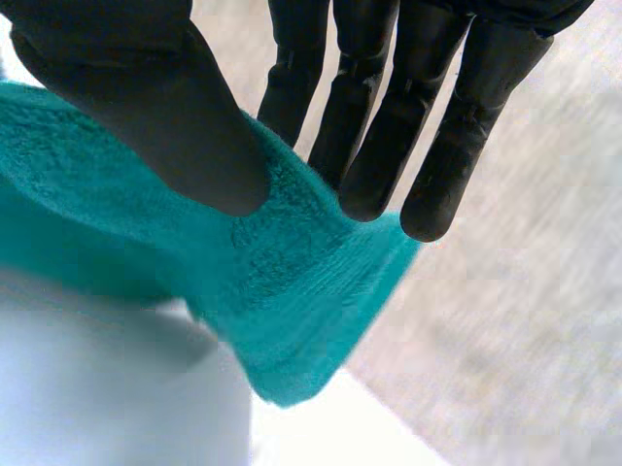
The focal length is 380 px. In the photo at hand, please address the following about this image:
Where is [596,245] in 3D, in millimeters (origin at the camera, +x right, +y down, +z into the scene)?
(398, 21, 522)

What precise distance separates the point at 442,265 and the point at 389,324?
125mm

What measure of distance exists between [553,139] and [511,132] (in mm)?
55

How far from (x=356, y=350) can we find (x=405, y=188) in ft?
0.90

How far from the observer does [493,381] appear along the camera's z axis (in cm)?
56.3

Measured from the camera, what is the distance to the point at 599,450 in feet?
1.72

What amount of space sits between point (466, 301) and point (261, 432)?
1.134ft

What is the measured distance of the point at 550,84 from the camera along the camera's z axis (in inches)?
21.16

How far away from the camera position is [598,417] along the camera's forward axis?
1.717 feet

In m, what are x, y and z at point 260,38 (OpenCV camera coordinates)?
(-0.082, -0.337, 0.669)

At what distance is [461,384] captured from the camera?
57.6cm

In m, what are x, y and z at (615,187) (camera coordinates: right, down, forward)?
(0.419, -0.057, 0.515)

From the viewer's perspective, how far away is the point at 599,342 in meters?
0.52

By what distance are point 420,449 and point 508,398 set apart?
155 mm

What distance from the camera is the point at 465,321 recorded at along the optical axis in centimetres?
57.4

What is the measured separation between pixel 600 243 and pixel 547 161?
13.2 cm

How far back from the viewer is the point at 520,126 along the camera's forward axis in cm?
54.9

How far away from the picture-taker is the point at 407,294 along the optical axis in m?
0.60
